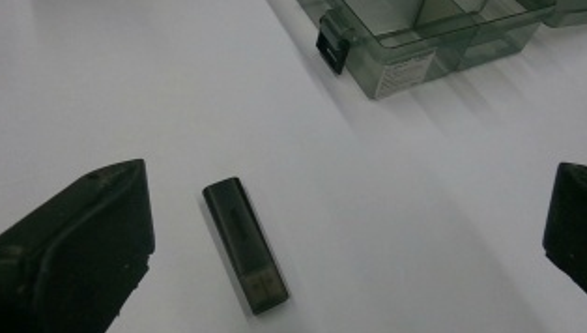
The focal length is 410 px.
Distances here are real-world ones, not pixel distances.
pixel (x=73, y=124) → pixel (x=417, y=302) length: 19.3cm.
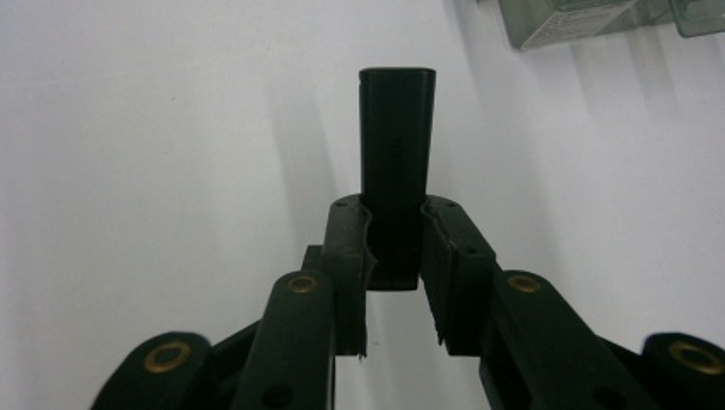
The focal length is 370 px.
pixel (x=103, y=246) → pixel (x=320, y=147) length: 9.0cm.
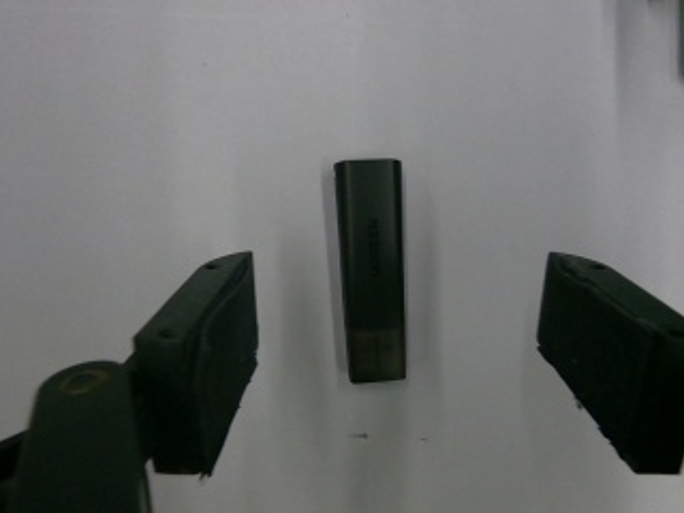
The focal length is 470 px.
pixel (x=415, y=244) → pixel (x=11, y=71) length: 11.9cm.
